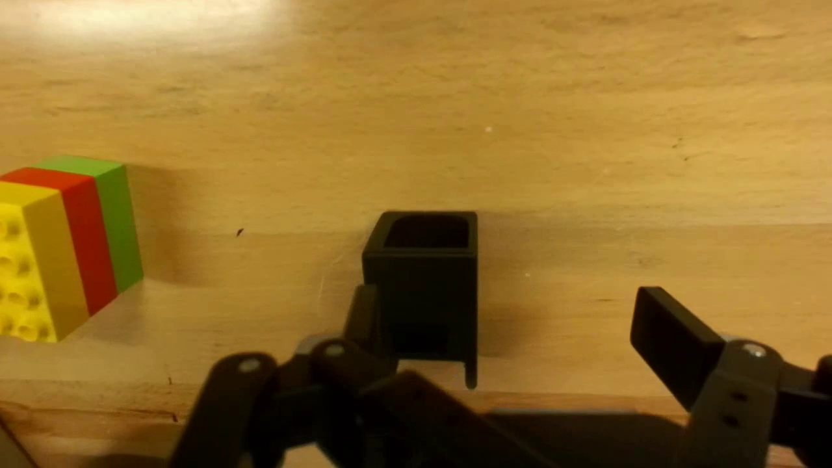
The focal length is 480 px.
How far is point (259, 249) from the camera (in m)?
0.235
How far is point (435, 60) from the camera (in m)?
0.190
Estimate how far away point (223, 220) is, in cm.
23.0
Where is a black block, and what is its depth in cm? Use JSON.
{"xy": [420, 249], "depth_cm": 18.3}
